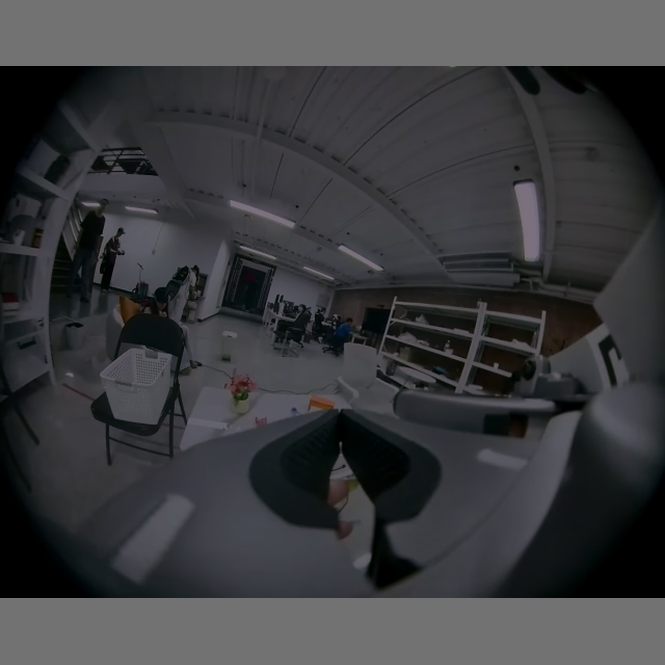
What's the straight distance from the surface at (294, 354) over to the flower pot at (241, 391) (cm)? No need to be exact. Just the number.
289

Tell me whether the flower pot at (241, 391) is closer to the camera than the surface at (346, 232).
yes

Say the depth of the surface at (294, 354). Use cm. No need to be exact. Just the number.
351

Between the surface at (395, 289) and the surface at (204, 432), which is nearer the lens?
surface at (204, 432)

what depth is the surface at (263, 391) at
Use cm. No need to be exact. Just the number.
166

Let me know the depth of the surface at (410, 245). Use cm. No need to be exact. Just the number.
273

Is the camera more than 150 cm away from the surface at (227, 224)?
yes

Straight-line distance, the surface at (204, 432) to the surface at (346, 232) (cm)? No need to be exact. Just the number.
365

